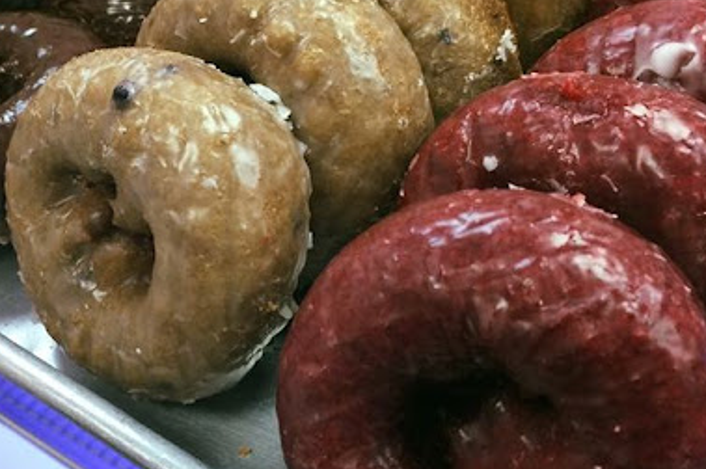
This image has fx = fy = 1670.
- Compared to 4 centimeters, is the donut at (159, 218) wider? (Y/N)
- Y
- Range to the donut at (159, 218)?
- 0.44 meters
